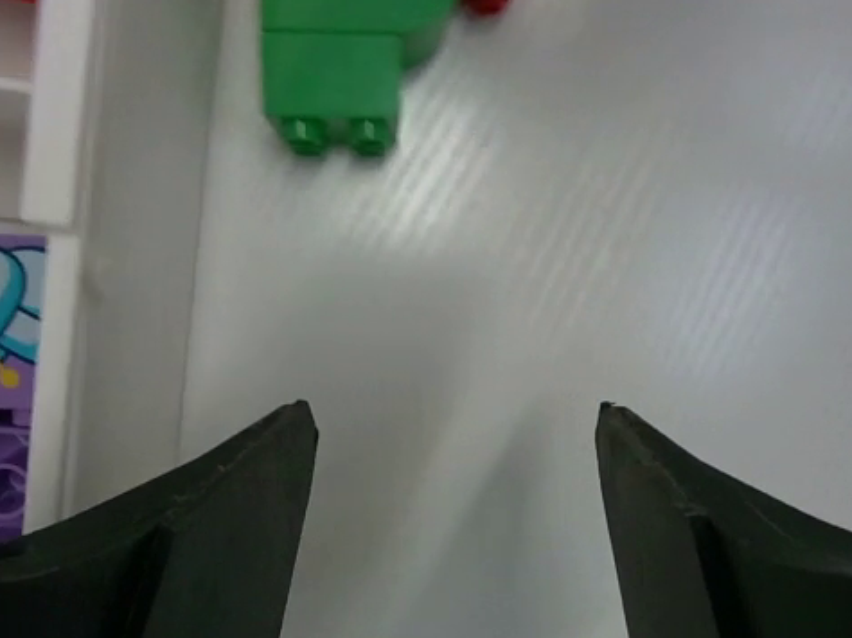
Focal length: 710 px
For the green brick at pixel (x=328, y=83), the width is 3 centimeters.
